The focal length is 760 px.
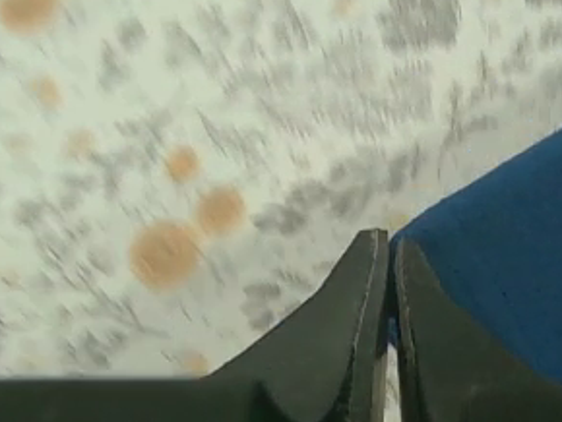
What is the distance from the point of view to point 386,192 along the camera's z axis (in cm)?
44.0

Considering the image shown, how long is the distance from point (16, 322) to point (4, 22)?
199 millimetres

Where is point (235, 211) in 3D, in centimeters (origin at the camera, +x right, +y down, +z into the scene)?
(-2.5, 0.0, 45.4)

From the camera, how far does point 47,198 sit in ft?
1.568

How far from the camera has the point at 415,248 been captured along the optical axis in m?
0.133

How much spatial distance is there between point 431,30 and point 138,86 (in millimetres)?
187

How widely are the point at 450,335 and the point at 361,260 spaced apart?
0.118ft

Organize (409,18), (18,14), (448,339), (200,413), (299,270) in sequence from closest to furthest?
1. (200,413)
2. (448,339)
3. (299,270)
4. (409,18)
5. (18,14)

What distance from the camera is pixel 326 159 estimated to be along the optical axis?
0.453m

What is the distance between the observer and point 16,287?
1.527ft

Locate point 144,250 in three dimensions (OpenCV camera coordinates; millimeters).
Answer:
(-77, 22, 457)

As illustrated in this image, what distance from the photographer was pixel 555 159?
18.7cm

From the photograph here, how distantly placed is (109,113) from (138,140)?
0.091 ft

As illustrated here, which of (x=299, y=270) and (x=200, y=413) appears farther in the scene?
(x=299, y=270)

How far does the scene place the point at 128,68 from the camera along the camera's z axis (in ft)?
1.620

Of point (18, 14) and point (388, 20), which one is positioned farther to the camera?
point (18, 14)

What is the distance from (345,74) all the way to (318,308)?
37.7cm

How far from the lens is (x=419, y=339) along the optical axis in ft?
0.301

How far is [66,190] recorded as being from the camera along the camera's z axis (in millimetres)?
477

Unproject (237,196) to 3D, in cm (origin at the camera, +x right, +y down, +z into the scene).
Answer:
(-2.5, -0.9, 45.7)

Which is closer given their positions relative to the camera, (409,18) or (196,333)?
(196,333)

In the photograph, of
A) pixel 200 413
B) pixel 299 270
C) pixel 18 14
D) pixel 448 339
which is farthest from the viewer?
pixel 18 14

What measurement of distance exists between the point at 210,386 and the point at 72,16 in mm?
513
